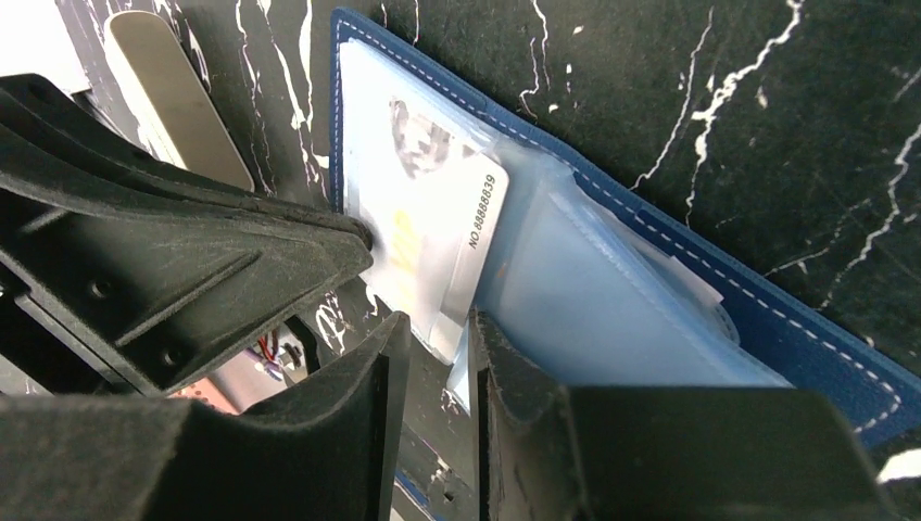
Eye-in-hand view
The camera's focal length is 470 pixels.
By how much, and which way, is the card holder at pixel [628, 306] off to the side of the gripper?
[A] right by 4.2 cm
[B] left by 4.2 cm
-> A
